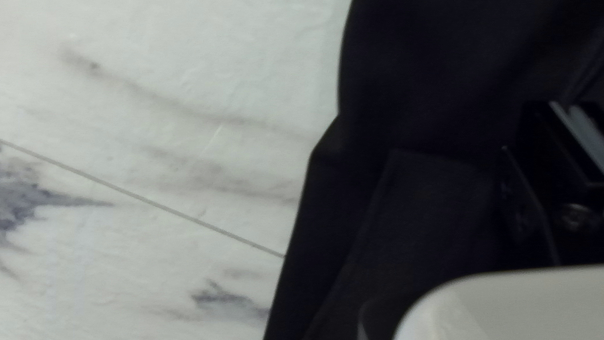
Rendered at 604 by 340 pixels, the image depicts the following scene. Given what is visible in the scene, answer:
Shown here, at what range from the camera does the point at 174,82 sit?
20.0cm

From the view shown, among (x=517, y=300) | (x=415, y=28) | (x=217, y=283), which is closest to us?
(x=517, y=300)

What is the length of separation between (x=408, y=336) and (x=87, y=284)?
186 mm

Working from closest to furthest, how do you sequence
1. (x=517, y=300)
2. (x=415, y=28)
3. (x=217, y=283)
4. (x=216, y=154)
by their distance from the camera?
1. (x=517, y=300)
2. (x=415, y=28)
3. (x=216, y=154)
4. (x=217, y=283)

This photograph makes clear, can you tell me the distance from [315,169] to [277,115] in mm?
22

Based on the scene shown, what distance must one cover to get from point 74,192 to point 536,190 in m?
0.160

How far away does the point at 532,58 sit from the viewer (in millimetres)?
185

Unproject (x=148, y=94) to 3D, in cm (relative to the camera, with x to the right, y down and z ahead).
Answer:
(-5.1, -2.6, 20.2)

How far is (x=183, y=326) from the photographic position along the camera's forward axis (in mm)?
239

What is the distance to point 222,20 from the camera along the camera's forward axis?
0.623 ft

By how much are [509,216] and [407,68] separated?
0.213 feet

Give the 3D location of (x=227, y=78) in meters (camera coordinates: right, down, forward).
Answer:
(-0.025, -0.030, 0.198)

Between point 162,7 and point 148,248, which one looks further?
point 148,248

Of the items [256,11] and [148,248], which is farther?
[148,248]

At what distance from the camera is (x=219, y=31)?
19.2 cm

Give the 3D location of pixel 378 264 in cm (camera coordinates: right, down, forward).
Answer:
(2.6, 3.2, 20.9)

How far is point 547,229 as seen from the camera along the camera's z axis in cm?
11.0

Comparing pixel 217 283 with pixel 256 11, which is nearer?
pixel 256 11

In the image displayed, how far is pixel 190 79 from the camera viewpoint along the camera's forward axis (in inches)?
7.82

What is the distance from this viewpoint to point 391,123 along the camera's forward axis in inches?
7.74

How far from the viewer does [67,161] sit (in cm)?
21.5

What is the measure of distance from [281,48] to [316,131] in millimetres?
30

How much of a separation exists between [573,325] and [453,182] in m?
0.129
